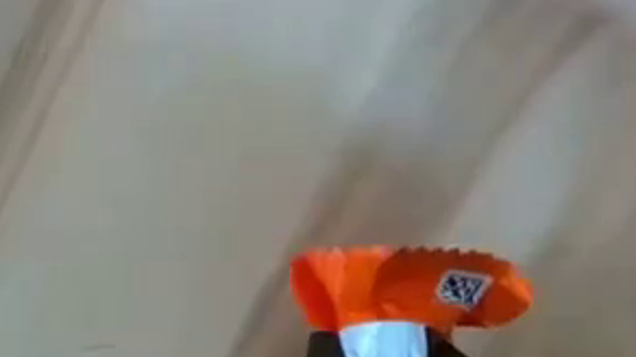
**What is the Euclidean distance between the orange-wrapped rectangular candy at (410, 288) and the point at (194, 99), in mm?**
53 millimetres

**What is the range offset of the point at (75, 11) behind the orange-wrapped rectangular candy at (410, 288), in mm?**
26 millimetres

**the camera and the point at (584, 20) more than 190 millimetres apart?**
no

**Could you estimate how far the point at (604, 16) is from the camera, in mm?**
134 millimetres

